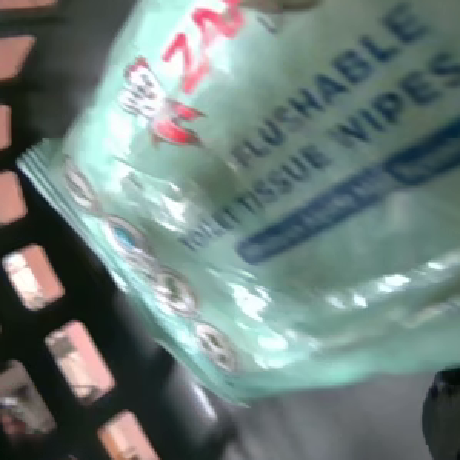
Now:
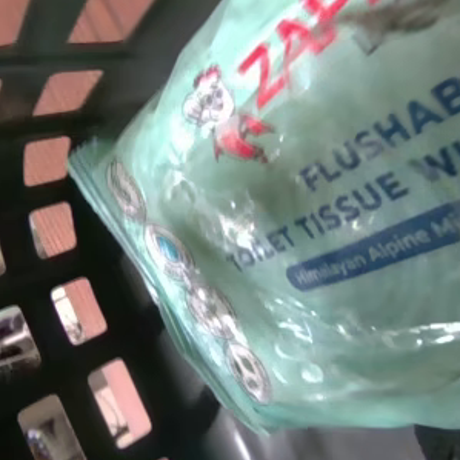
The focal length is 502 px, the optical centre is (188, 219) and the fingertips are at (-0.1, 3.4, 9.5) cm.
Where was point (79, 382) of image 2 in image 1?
[40, 348]
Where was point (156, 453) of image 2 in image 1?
[118, 406]
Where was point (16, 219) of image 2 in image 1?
out of view
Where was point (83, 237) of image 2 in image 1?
[31, 204]
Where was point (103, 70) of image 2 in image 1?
[35, 35]
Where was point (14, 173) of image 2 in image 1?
out of view
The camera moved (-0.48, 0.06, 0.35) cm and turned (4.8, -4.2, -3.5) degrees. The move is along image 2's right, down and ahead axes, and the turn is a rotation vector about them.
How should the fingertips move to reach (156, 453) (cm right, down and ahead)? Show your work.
In image 1: (118, 406)
Lens distortion: small
With the camera's turn undone = (118, 406) rotated by (-4.8, 4.2, 3.5) degrees = (141, 450)
Shift in x = 141 - 156 = -15 px
Pixels from centre = 141 - 188 = -47 px
Depth = (focal length * move right - pixels from centre * move ahead) / shift = (502 * (-0.48) - (-47) * 0.35) / (-15) = (-240.96 - (-16.45)) / (-15) = -224.51 / (-15) = 15.0 cm
Right of the camera = (x - centre x) * depth / focal length = (156 - 188) * 15.0 / 502 = -1.0 cm
Down from the camera = (y - centre y) * depth / focal length = (453 - 219) * 15.0 / 502 = 7.0 cm
From the fingertips = (right, down, depth) - fingertips = (-1.0, 7.0, 15.0) - (-0.1, 3.4, 9.5) = (-0.9, 3.6, 5.5) cm
Between the fingers? no
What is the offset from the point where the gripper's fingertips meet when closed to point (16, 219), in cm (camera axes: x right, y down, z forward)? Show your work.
In image 1: out of view, so can't triangulate
Depth: about 14.8 cm
Right of the camera = (x - centre x) * depth / focal length = (16 - 188) * 14.8 / 502 = -5.1 cm
Down from the camera = (y - centre y) * depth / focal length = (219 - 219) * 14.8 / 502 = 0.0 cm
From the fingertips = (right, down, depth) - fingertips = (-5.1, 0.0, 14.8) - (-0.1, 3.4, 9.5) = (-5.0, -3.4, 5.3) cm
Between the fingers? no
